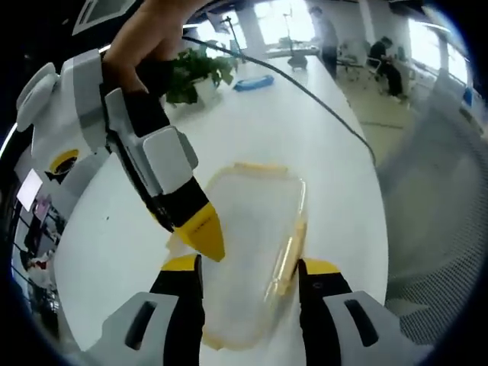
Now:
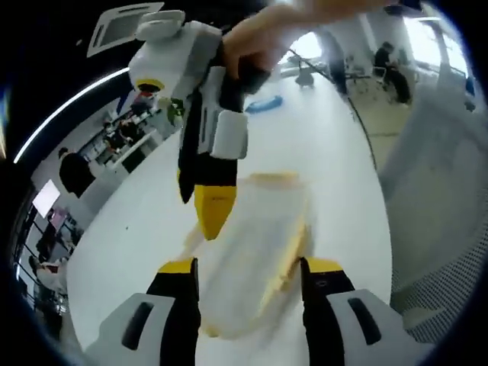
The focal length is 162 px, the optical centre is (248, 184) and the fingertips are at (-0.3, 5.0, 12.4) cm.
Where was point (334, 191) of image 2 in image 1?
[330, 186]
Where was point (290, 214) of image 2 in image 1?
[283, 210]
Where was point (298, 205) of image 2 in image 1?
[293, 200]
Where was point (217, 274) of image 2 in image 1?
[211, 275]
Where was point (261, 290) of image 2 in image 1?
[262, 294]
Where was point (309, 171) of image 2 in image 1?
[303, 161]
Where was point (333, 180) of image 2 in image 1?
[329, 173]
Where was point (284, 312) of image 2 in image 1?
[284, 314]
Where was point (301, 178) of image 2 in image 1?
[294, 169]
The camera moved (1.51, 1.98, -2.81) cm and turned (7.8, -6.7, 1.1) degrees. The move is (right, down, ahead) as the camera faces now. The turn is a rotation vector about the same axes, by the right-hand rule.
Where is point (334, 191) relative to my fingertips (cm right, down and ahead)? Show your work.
In image 1: (330, 186)
Lens distortion: small
Without the rotation = (330, 186) rotated by (-7.8, 6.7, -1.1) degrees = (357, 207)
Parallax in x = 357 - 334 = 23 px
Pixels from centre = 357 - 248 = 109 px
Depth = (focal length * move right - pixels from centre * move ahead) / parallax = (162 * 1.51 - 109 * (-2.81)) / 23 = (244.62 - (-306.29)) / 23 = 550.91 / 23 = 24.0 cm
Right of the camera: about 14.1 cm
Down from the camera: about 1.2 cm
Offset = (right, down, depth) - fingertips = (14.1, 1.2, 24.0) - (-0.3, 5.0, 12.4) = (14.4, -3.8, 11.6) cm
Between the fingers? no
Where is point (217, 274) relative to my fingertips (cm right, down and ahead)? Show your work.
In image 1: (211, 275)
Lens distortion: large, but it has little effect on this depth
Without the rotation = (211, 275) rotated by (-7.8, 6.7, -1.1) degrees = (230, 305)
Parallax in y = 305 - 274 = 31 px
Pixels from centre = 305 - 184 = 121 px
Depth = (focal length * move down - pixels from centre * move ahead) / parallax = (162 * 1.98 - 121 * (-2.81)) / 31 = (320.76 - (-340.01)) / 31 = 660.77 / 31 = 21.3 cm
Right of the camera: about -4.6 cm
Down from the camera: about 13.4 cm
Offset = (right, down, depth) - fingertips = (-4.6, 13.4, 21.3) - (-0.3, 5.0, 12.4) = (-4.3, 8.4, 8.9) cm
Between the fingers? no
